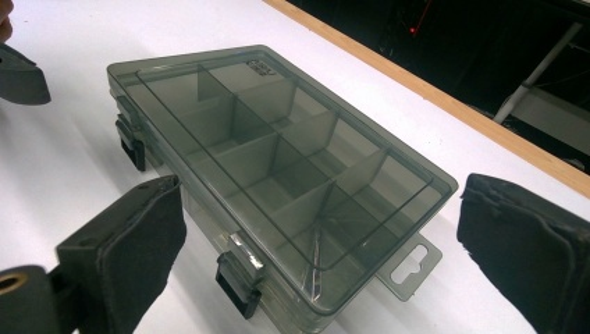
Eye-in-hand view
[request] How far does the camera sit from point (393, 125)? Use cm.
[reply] 30.9 centimeters
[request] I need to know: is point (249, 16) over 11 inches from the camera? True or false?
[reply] true
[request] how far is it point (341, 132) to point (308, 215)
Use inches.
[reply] 3.4 inches
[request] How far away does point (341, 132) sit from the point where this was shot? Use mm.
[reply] 238 millimeters
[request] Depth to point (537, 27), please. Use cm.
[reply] 129.6 centimeters
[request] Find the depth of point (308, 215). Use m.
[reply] 0.179 meters
